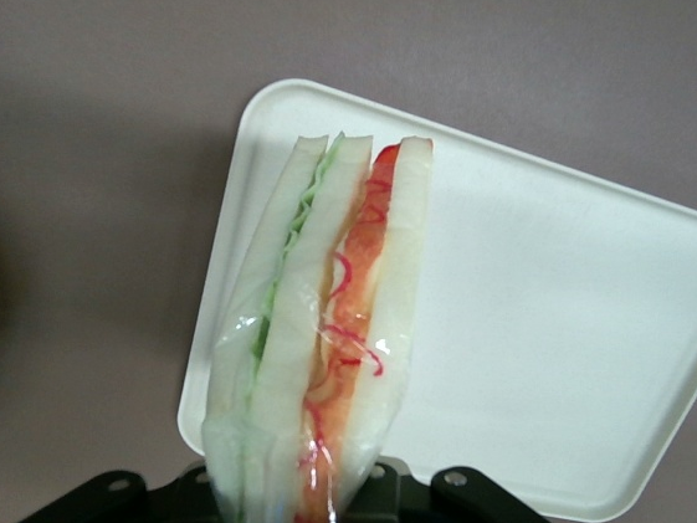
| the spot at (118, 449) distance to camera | 0.354 m. |
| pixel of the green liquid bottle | Green liquid bottle not found. |
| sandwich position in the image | (326, 334) |
